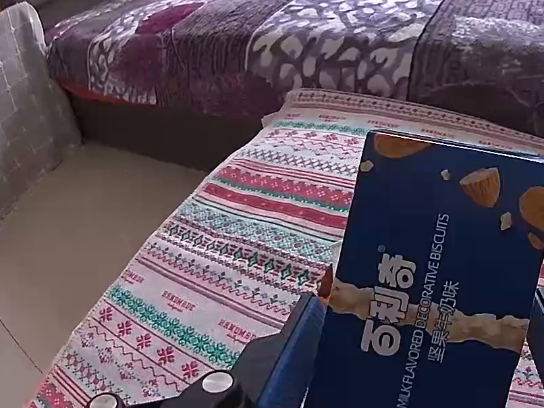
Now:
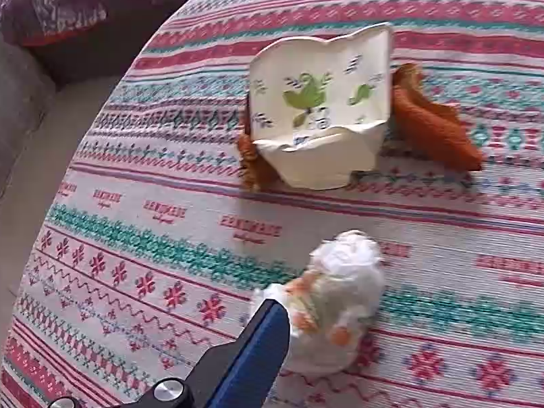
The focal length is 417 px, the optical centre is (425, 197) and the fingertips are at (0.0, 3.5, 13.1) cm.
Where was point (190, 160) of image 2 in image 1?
[264, 298]
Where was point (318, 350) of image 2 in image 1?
out of view
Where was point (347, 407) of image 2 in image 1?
out of view
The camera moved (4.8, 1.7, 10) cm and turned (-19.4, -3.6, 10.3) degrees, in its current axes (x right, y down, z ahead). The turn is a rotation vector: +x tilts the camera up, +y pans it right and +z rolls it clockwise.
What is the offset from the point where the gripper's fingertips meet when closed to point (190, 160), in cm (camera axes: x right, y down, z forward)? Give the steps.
Same point in image 1: (264, 298)
Lens distortion: too large to triangulate
Estimated depth ≈ 24.1 cm
Right of the camera ≈ -15.4 cm
Down from the camera ≈ -2.4 cm
From the fingertips = (right, down, depth) − fingertips = (-15.4, -2.4, 24.1) − (0.0, 3.5, 13.1) = (-15.4, -5.9, 11.0) cm
Between the fingers? no
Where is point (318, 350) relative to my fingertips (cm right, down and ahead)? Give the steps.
Same point in image 1: out of view, so can't triangulate
Estimated depth ≈ 15.2 cm
Right of the camera ≈ -4.2 cm
Down from the camera ≈ 6.0 cm
From the fingertips = (right, down, depth) − fingertips = (-4.2, 6.0, 15.2) − (0.0, 3.5, 13.1) = (-4.2, 2.5, 2.1) cm
Between the fingers? no
